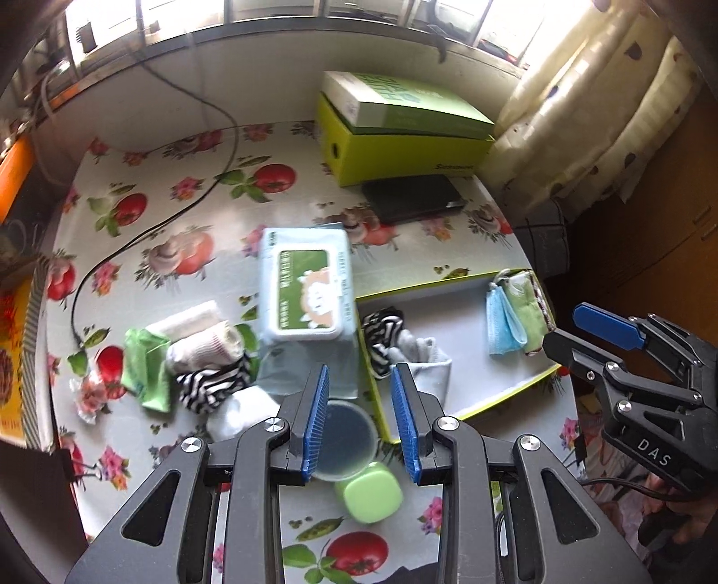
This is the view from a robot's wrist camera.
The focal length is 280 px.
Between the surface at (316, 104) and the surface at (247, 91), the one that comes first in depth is the surface at (247, 91).
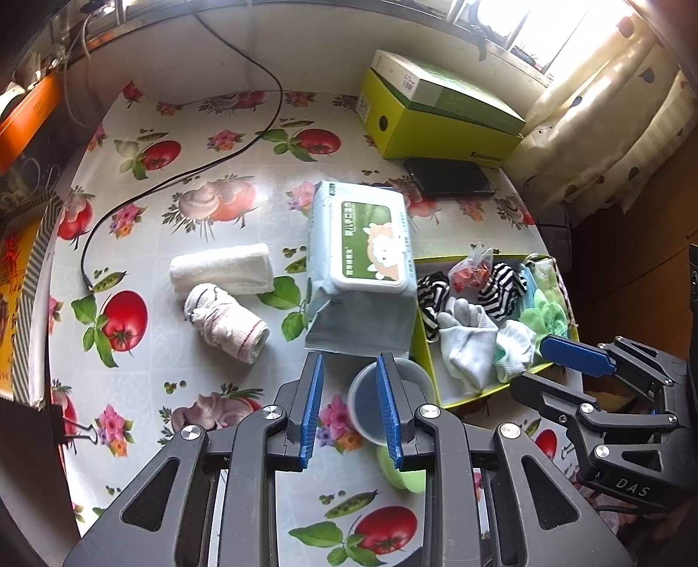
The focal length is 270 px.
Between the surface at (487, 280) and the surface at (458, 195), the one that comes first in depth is the surface at (487, 280).
